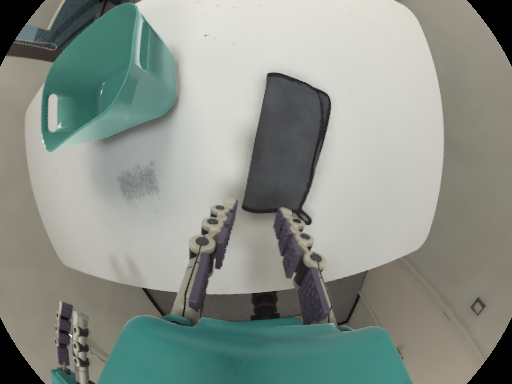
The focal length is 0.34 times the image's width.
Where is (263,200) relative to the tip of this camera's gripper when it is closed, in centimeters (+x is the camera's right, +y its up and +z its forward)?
(0.9, 1.7, 6.3)

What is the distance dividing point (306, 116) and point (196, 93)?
14.4cm

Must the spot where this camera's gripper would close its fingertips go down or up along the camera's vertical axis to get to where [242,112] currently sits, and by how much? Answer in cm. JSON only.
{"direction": "up", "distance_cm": 12.6}

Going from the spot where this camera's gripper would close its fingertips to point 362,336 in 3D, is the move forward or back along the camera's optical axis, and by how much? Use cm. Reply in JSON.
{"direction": "back", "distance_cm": 11.6}

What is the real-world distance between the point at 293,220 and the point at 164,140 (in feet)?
0.641

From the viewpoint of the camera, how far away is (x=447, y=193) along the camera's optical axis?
0.543 meters

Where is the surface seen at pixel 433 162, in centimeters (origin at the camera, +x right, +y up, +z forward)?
(36.6, 6.1, 21.4)

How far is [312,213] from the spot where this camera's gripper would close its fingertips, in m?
0.125

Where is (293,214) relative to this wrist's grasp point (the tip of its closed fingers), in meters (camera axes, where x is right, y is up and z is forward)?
(0.053, -0.005, 0.094)

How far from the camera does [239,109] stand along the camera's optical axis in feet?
0.647

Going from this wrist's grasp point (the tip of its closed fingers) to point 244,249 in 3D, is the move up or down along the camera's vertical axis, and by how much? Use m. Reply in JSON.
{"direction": "down", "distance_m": 0.063}

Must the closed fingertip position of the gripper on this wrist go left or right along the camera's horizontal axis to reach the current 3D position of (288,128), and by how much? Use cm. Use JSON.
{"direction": "right", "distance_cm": 3.7}

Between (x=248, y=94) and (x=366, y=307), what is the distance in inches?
90.26

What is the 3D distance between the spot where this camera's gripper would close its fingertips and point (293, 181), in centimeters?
9.1

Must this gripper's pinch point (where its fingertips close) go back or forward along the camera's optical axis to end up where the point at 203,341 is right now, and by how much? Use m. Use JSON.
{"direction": "back", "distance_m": 0.119}

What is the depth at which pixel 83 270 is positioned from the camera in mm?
303

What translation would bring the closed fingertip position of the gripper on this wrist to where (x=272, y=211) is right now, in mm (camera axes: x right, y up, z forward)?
(21, 2, 74)

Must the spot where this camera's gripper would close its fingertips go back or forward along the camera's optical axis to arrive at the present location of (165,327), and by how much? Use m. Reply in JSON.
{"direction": "back", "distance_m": 0.119}

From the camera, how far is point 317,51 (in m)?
0.170

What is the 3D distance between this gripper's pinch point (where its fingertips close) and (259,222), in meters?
0.098
